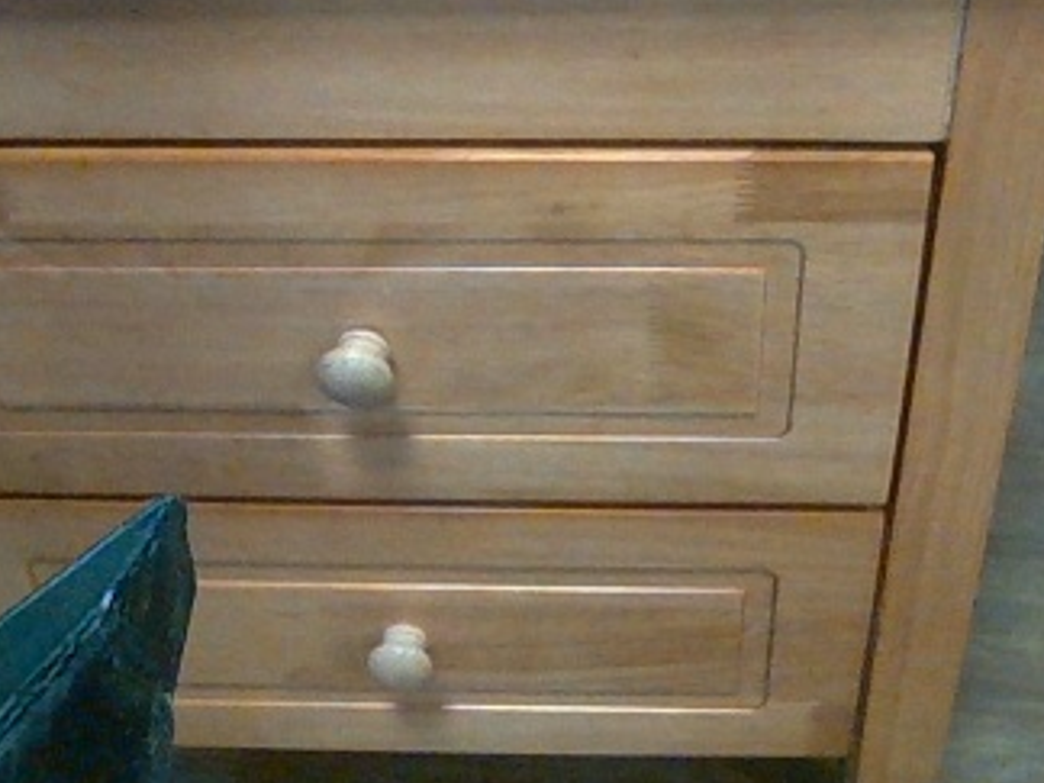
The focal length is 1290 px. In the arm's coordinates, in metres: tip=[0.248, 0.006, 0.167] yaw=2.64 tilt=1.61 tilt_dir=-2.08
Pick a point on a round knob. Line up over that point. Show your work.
Round knob: pixel (356, 368)
Spot straight below the gripper: below the picture
Offset right in the picture ≈ -0.090 m
Offset up in the picture ≈ 0.272 m
Picture right, in the arm's axes = (cos(yaw), sin(yaw)) = (cos(2.64), sin(2.64)) = (-0.877, 0.481)
Picture up, in the arm's axes = (-sin(yaw), cos(yaw)) = (-0.481, -0.877)
Move = offset right · picture right + offset up · picture up = -0.090 · (-0.877, 0.481) + 0.272 · (-0.481, -0.877) = (-0.052, -0.282) m
New position = tip + move = (0.248, 0.006) + (-0.052, -0.282) = (0.196, -0.276) m
Length of the move = √((-0.052)² + (-0.282)²) = 0.287 m
Lined up before the move (within 0.02 m)? 0.287 ≥ 0.02, so no
